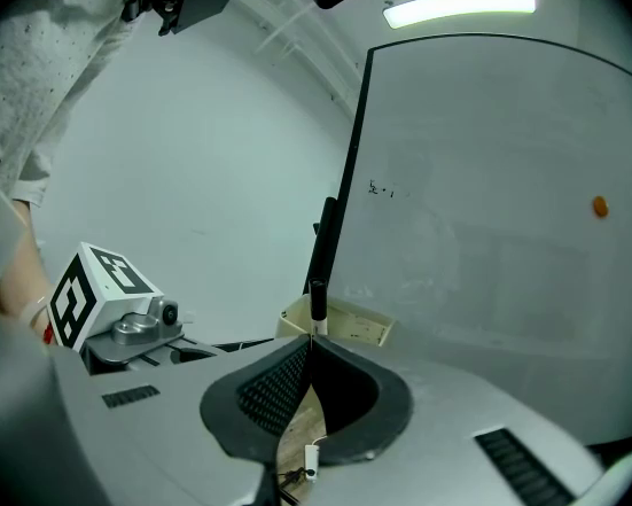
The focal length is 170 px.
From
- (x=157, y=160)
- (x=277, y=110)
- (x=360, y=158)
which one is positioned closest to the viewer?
(x=360, y=158)

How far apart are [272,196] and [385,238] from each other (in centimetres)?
144.9

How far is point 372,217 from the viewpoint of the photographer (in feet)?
0.881

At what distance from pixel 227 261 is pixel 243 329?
24.53 inches

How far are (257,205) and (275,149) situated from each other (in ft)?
1.949

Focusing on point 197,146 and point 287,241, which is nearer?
point 197,146

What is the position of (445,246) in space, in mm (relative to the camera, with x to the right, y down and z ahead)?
(176, -8, 205)

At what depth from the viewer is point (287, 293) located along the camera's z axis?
1.722 m

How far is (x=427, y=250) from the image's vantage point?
0.713 ft

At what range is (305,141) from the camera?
169.8 centimetres

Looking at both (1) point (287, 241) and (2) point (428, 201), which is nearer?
(2) point (428, 201)

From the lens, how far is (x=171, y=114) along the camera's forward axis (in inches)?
31.89

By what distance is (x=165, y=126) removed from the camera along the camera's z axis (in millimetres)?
811

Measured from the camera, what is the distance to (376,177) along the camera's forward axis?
27.3cm

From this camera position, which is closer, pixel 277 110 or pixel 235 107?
pixel 235 107

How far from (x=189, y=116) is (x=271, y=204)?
1006 mm

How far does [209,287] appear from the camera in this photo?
1183 millimetres

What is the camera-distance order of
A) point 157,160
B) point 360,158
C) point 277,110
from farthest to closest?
point 277,110
point 157,160
point 360,158

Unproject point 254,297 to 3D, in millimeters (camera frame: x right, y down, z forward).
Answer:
(-546, 400, 1459)

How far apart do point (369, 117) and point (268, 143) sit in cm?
144.6

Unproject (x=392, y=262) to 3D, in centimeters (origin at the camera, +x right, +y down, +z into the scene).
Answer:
(11.2, 1.4, 24.1)

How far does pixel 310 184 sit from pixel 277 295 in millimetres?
1225

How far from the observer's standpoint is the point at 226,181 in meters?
1.207
